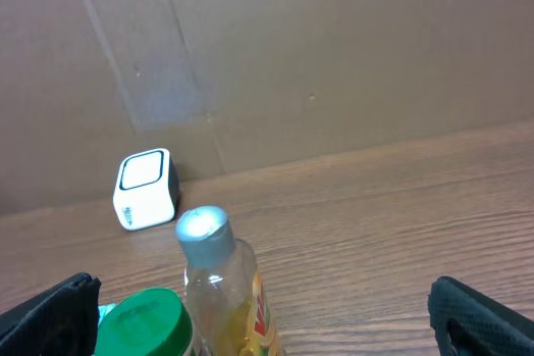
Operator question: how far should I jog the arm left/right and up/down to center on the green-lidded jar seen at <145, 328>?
9.1 centimeters to the left, 12.8 centimeters down.
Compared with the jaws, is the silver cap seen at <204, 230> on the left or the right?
Left.
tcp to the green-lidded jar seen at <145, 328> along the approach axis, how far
9.3 centimeters.
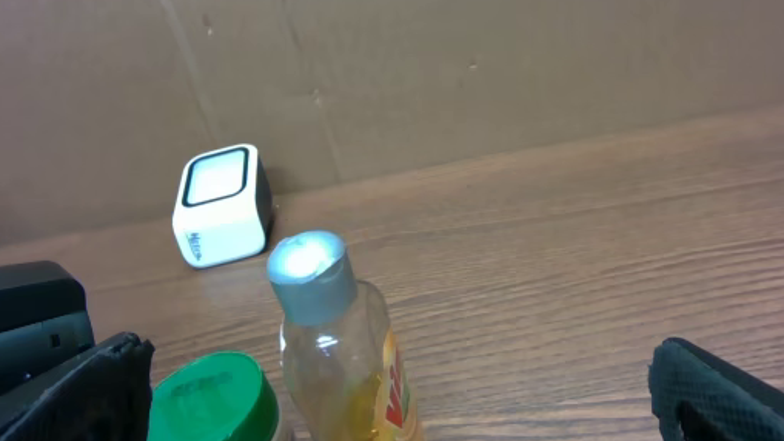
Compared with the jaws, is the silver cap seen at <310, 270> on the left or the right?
Left.
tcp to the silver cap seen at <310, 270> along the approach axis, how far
8.0 centimeters.
